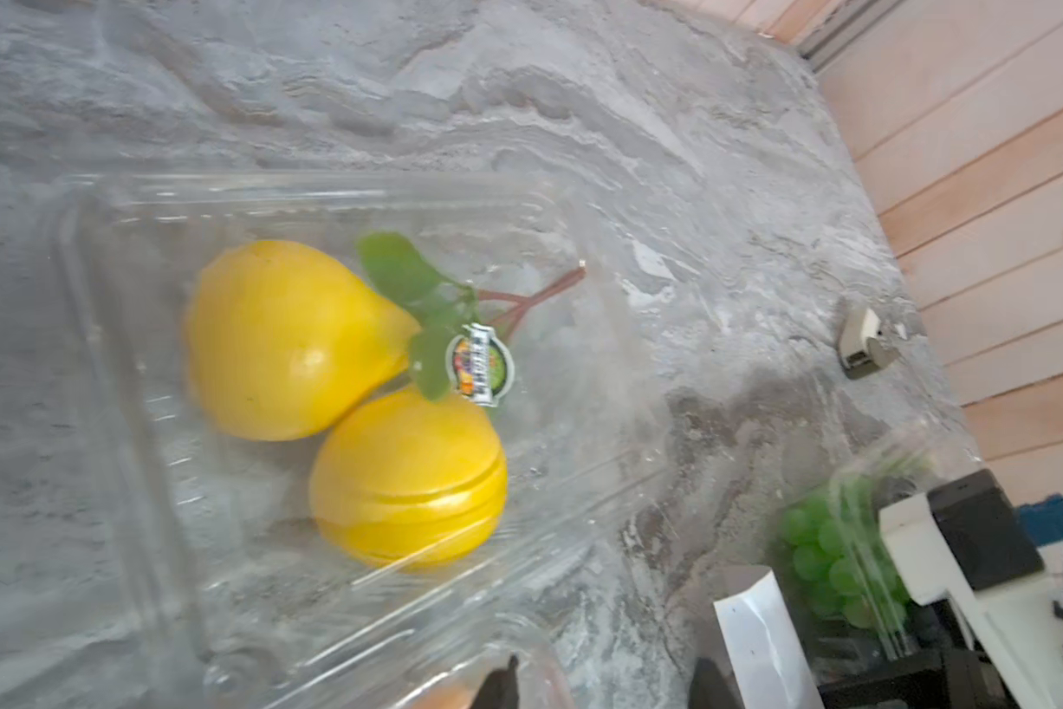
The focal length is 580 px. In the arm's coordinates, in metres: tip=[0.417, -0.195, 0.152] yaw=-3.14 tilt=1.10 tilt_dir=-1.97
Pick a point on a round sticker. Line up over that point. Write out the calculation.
Round sticker: at (480, 365)
Where the gripper would land: (353, 690)
Gap right in the image ≈ 0.000 m
Gap up in the image ≈ 0.080 m
Image right, in the arm's axes = (cos(yaw), sin(yaw)) = (cos(-3.14), sin(-3.14)) = (-1.000, -0.002)
Image up, in the arm's axes = (-sin(yaw), cos(yaw)) = (0.002, -1.000)
Move = gap right × image right + gap up × image up = 0.000 × (-1.000, -0.002) + 0.080 × (0.002, -1.000) = (0.000, -0.080) m
Goal = tip + move = (0.417, -0.195) + (0.000, -0.080) = (0.417, -0.275) m
Length of the move = √(0.000² + (-0.080)²) = 0.080 m
Lined up before moving (within 0.02 m)? 0.080 ≥ 0.02, so no
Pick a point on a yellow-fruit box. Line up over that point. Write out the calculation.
Yellow-fruit box: at (237, 545)
Where the gripper would land: (353, 690)
Gap right in the image ≈ -0.043 m
Gap up in the image ≈ 0.038 m
Image right, in the arm's axes = (cos(yaw), sin(yaw)) = (cos(-3.14), sin(-3.14)) = (-1.000, -0.002)
Image up, in the arm's axes = (-sin(yaw), cos(yaw)) = (0.002, -1.000)
Move = gap right × image right + gap up × image up = -0.043 × (-1.000, -0.002) + 0.038 × (0.002, -1.000) = (0.043, -0.038) m
Goal = tip + move = (0.417, -0.195) + (0.043, -0.038) = (0.460, -0.233) m
Length of the move = √(0.043² + (-0.038)²) = 0.057 m
Lined up before moving (within 0.02 m)? 0.057 ≥ 0.02, so no
